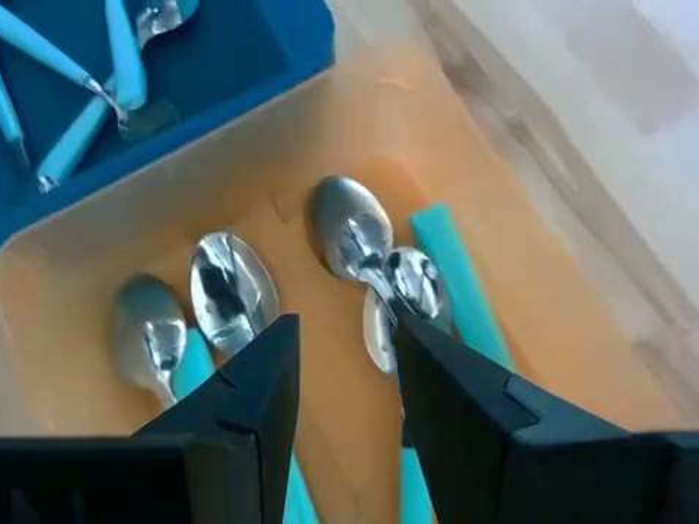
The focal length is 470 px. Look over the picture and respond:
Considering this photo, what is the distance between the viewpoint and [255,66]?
10.02 inches

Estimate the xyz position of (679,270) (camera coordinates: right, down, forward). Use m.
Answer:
(0.150, 0.004, 0.226)

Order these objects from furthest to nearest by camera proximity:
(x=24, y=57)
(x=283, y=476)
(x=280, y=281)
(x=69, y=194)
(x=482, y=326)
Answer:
(x=24, y=57) > (x=280, y=281) > (x=482, y=326) > (x=69, y=194) > (x=283, y=476)

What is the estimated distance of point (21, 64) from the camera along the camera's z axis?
0.258 meters

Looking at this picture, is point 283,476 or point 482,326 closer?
point 283,476

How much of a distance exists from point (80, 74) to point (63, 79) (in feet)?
0.072

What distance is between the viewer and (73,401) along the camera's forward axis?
0.217 m

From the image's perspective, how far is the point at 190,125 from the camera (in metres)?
0.178

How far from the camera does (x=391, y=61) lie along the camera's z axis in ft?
0.838

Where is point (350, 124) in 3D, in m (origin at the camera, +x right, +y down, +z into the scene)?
(0.000, -0.071, 0.248)

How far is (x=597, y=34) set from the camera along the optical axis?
0.255 meters

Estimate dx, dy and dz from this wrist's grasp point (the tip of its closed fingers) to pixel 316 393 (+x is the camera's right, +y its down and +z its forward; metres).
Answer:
(-0.018, 0.041, 0.105)

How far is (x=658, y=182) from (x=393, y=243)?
130 millimetres

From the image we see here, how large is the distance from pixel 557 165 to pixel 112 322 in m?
0.230

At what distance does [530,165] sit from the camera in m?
0.240

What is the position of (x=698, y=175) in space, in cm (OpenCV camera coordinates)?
(16.5, -4.1, 23.6)

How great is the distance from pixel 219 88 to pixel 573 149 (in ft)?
0.604

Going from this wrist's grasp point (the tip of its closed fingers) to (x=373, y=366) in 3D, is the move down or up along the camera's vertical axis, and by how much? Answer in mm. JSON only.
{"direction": "down", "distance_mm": 28}

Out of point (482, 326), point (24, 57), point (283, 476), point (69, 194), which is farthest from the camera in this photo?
point (24, 57)

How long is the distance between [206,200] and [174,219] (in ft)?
0.059

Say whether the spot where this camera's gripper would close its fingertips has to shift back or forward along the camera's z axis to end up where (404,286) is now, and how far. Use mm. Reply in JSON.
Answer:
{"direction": "forward", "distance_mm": 98}

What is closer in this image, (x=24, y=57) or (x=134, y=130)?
(x=134, y=130)

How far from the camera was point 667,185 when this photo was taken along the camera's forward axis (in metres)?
0.235

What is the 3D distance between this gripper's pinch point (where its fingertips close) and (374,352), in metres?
0.104

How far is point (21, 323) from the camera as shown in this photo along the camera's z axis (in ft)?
0.743

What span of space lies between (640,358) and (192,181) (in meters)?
0.211

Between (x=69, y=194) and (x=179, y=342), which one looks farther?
(x=179, y=342)
